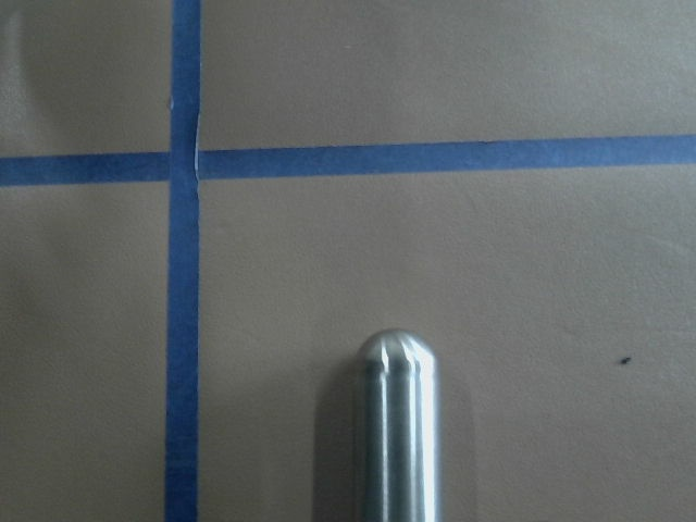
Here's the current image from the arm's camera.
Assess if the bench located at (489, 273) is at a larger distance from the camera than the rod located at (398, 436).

yes

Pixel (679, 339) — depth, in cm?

approximately 15.6 cm

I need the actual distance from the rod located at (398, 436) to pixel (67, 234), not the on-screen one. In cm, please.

approximately 11.9 cm

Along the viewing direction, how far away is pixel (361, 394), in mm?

approximately 145 mm

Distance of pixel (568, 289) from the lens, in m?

approximately 0.158 m

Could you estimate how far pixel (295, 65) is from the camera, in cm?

approximately 16.8 cm

